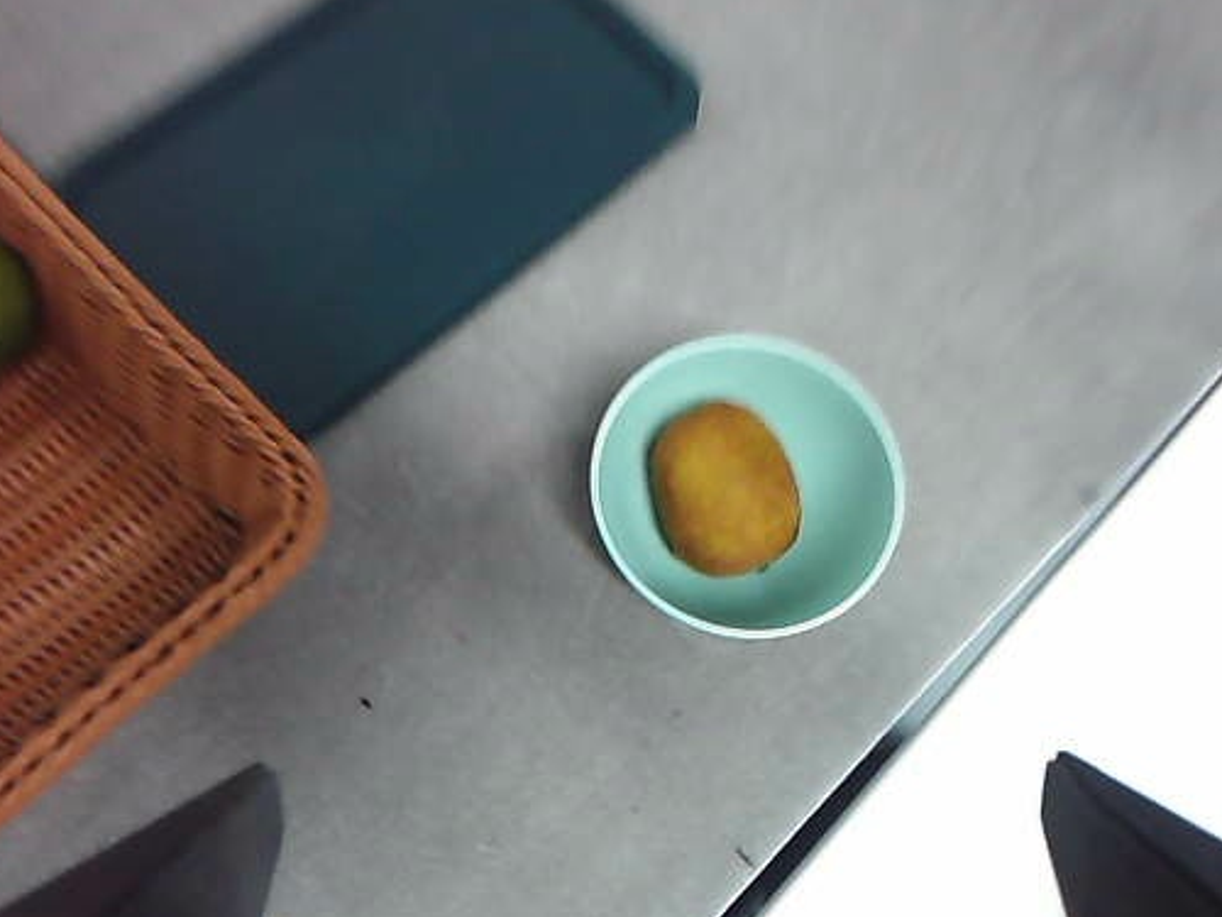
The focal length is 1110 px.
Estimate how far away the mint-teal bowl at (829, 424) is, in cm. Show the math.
Physical size: about 12.2 cm
Opposite edges: (590, 486), (905, 486)
Apparent size = 905 - 590 = 315 px
Depth = focal length * physical size / apparent size = 1110 * 12.2 / 315 = 43.0 cm
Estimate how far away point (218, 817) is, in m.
0.107
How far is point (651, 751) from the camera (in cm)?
44.1
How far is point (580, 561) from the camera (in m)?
0.463
